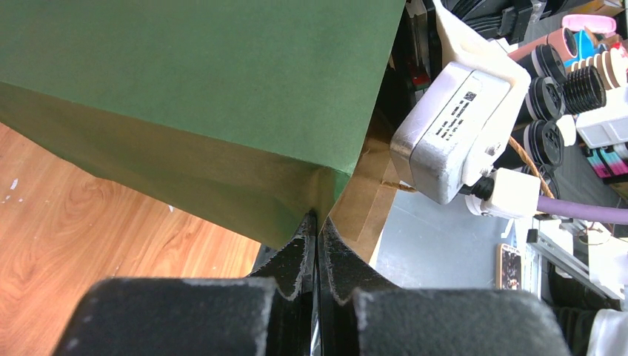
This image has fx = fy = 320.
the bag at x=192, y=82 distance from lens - 4.7 inches
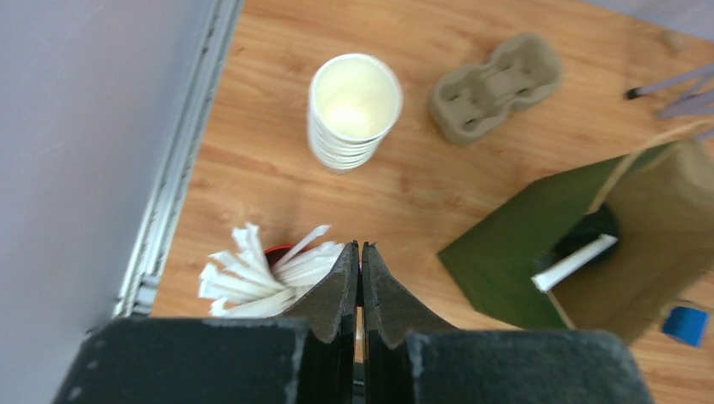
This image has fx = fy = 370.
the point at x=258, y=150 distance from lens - 22.6 inches
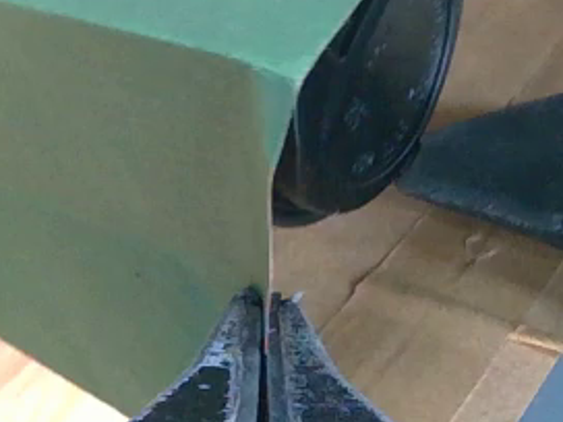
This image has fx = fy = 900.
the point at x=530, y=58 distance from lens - 9.4 inches
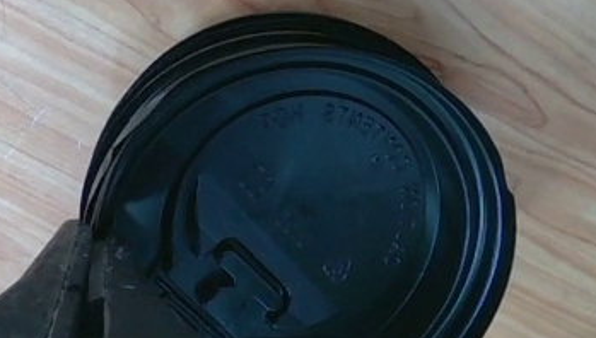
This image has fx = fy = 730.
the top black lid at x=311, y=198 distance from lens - 6.9 inches
